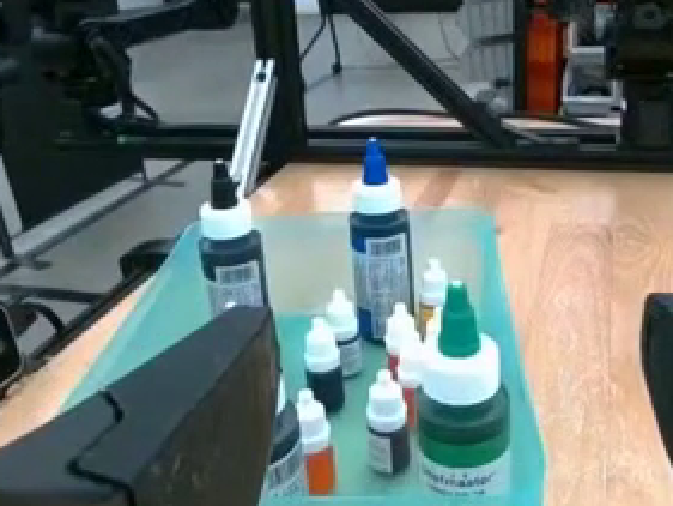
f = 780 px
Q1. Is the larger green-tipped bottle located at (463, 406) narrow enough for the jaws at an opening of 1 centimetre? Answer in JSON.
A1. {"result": false}

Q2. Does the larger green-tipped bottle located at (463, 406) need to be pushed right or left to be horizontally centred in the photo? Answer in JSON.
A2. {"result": "left"}

